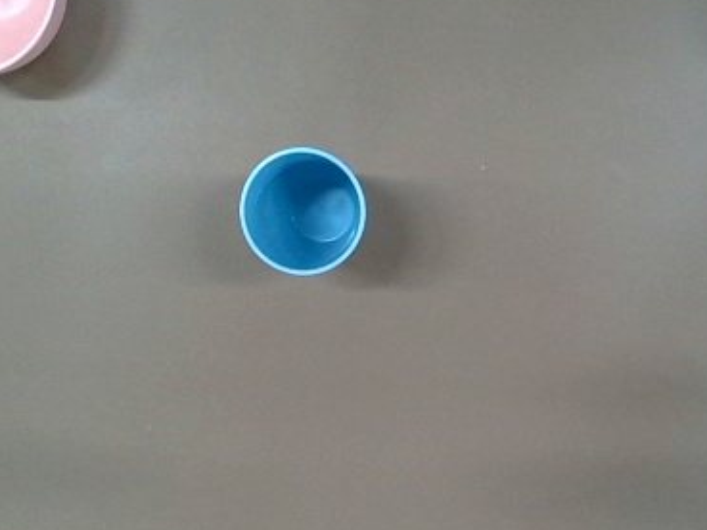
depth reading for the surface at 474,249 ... 57.0 cm.
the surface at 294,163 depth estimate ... 49.7 cm.
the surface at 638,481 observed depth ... 57.5 cm.
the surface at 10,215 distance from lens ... 59.8 cm.
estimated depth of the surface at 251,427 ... 59.8 cm.
